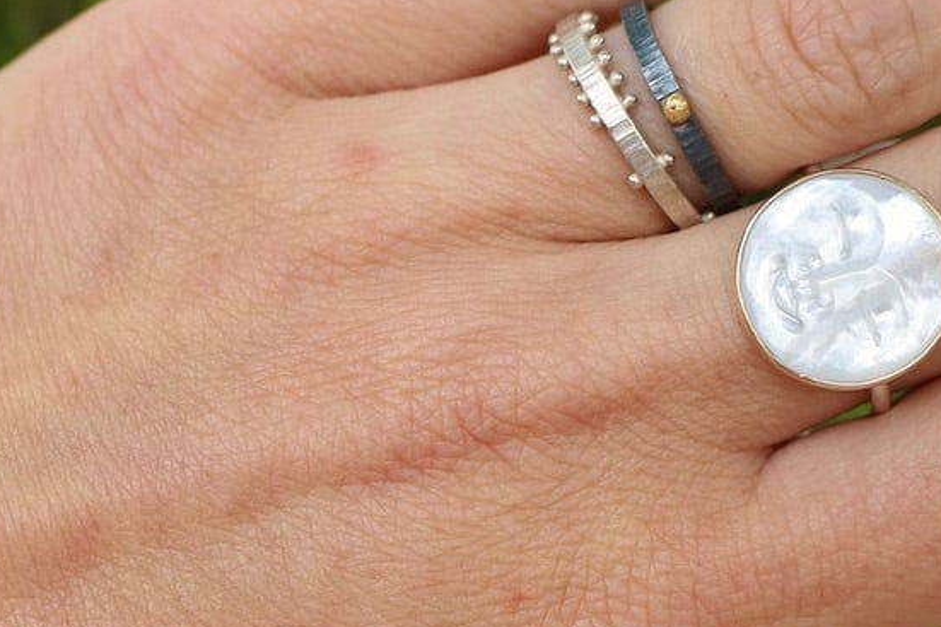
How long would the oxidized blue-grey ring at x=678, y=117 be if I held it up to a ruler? About 0.019 meters.
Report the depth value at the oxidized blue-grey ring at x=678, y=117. About 0.251 meters.
